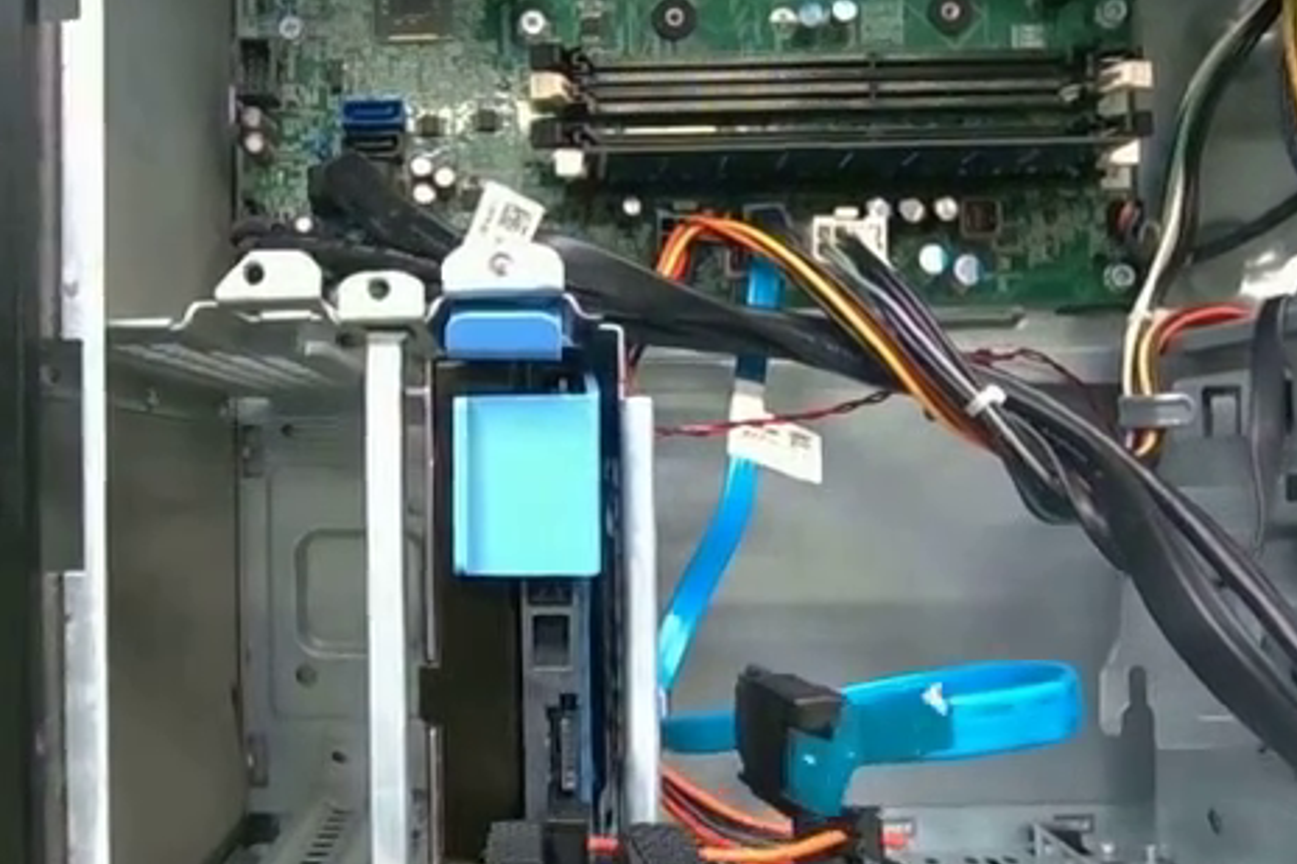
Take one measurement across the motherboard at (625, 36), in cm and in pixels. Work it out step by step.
Physical size ≈ 24.1 cm
Edge pixels: (241, 36), (1130, 36)
Size in the image = 1130 - 241 = 889 px
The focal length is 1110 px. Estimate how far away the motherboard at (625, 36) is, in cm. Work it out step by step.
Depth = focal length · physical size / size in the image = 1110 · 24.1 / 889 = 30.1 cm
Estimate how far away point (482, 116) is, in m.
0.300
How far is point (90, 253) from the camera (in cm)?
15.2
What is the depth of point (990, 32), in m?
0.298
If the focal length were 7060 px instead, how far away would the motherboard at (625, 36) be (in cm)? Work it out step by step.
Depth = focal length · physical size / size in the image = 7060 · 24.1 / 889 = 191.4 cm
